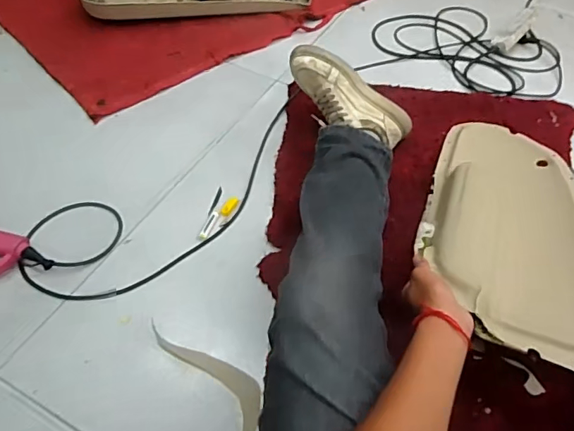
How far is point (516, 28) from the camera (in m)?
1.306
